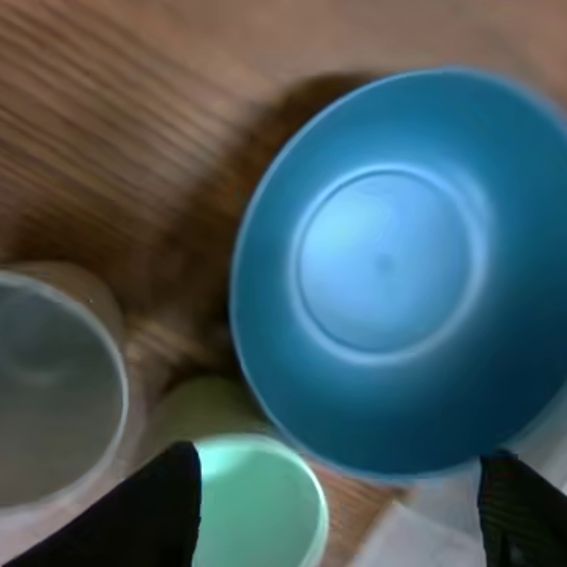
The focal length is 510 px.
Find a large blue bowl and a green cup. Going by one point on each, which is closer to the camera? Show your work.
Large blue bowl: at (427, 259), depth: about 26.6 cm
Green cup: at (263, 529), depth: about 21.4 cm
Depths: 21.4 < 26.6
Closer: green cup
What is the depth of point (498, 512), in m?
0.08
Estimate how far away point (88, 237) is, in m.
0.22
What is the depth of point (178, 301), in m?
0.24
